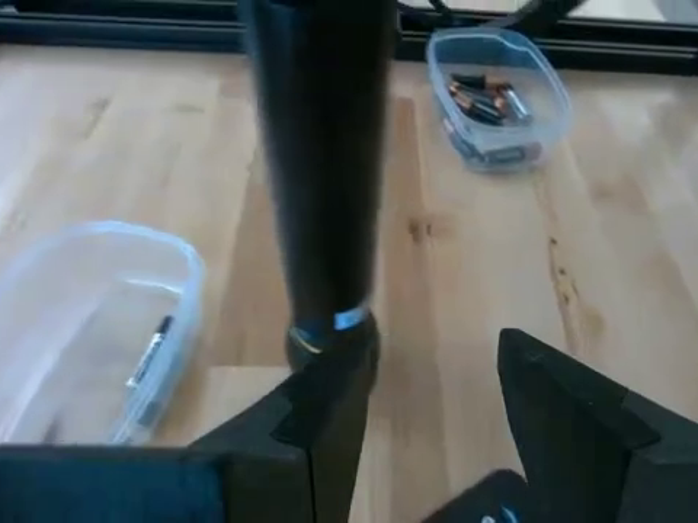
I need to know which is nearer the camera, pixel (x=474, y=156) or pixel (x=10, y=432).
Pixel (x=10, y=432)
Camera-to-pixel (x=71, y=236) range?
Roughly 13.1 in
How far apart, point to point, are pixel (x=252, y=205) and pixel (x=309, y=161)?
Roughly 9.0 in
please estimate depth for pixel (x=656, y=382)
Roughly 10.2 in
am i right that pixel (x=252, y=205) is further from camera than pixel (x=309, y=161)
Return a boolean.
True
